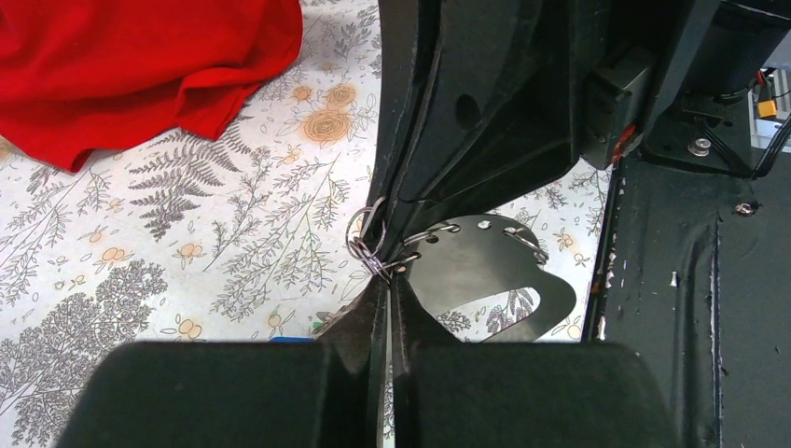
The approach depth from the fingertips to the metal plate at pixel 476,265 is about 0.6 centimetres.
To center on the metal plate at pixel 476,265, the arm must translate right.
